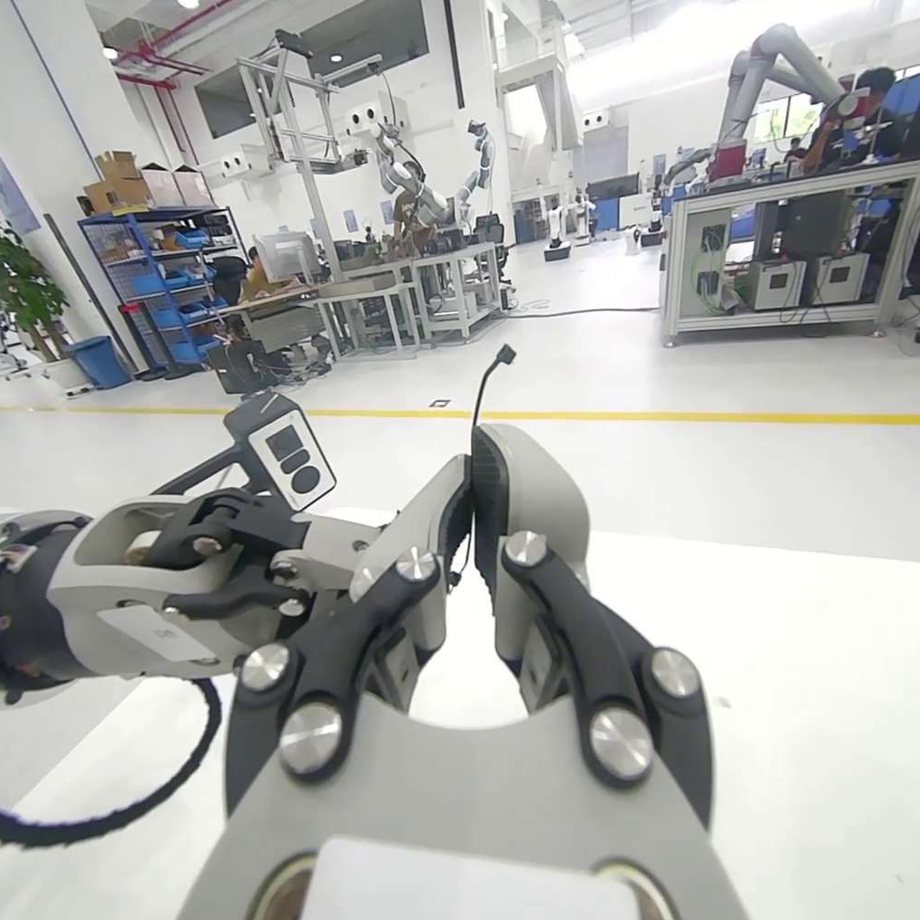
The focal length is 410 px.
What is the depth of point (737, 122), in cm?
255.1
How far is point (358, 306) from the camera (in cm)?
396.6
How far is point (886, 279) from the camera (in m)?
2.359
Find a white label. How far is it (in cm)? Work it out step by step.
Pixel: (380, 903)
Edges: (307, 901), (635, 901)
Size in pixels = 635 - 307 = 328 px
Physical size: about 3.4 cm
Depth = focal length * physical size / size in pixels = 410 * 3.4 / 328 = 4.2 cm
